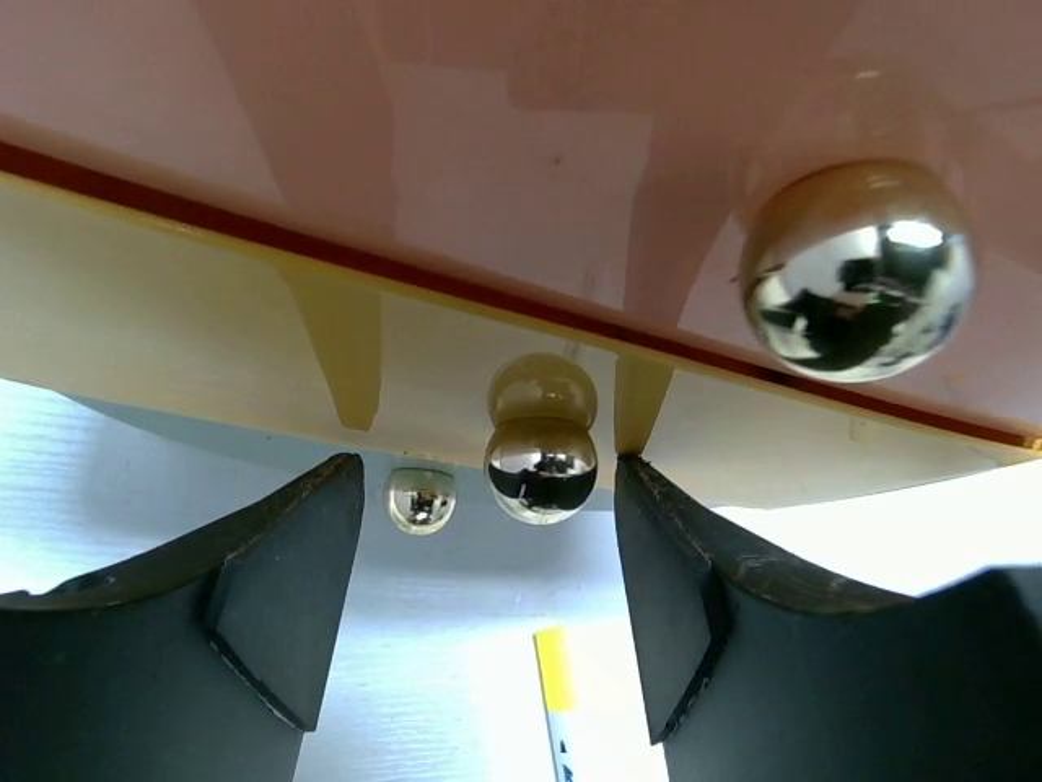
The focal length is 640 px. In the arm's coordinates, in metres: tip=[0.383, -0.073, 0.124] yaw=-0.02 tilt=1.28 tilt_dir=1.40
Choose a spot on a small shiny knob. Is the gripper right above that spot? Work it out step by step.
Small shiny knob: pixel (417, 496)
Spot straight below the gripper: (485, 468)
Gap right in the picture ≈ 0.000 m
Gap up in the picture ≈ 0.003 m
Picture right, in the arm's axes = (cos(yaw), sin(yaw)) = (cos(-0.02), sin(-0.02)) = (1.000, -0.020)
Picture up, in the arm's axes = (-sin(yaw), cos(yaw)) = (0.020, 1.000)
Move = gap right · picture right + gap up · picture up = 0.000 · (1.000, -0.020) + 0.003 · (0.020, 1.000) = (0.000, 0.003) m
Target = tip + move = (0.383, -0.073) + (0.000, 0.003) = (0.383, -0.070) m
Distance to move = √(0.000² + 0.003²) = 0.003 m
Lined up (within 0.02 m)? 0.003 < 0.02, so yes
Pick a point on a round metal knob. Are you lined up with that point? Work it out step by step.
Round metal knob: pixel (858, 276)
Spot straight below the gripper: (485, 468)
Gap right in the picture ≈ -0.004 m
Gap up in the picture ≈ -0.003 m
Picture right, in the arm's axes = (cos(yaw), sin(yaw)) = (cos(-0.02), sin(-0.02)) = (1.000, -0.020)
Picture up, in the arm's axes = (-sin(yaw), cos(yaw)) = (0.020, 1.000)
Move = gap right · picture right + gap up · picture up = -0.004 · (1.000, -0.020) + (-0.003) · (0.020, 1.000) = (-0.004, -0.003) m
Target = tip + move = (0.383, -0.073) + (-0.004, -0.003) = (0.379, -0.076) m
Distance to move = √((-0.004)² + (-0.003)²) = 0.005 m
Lined up (within 0.02 m)? 0.005 < 0.02, so yes
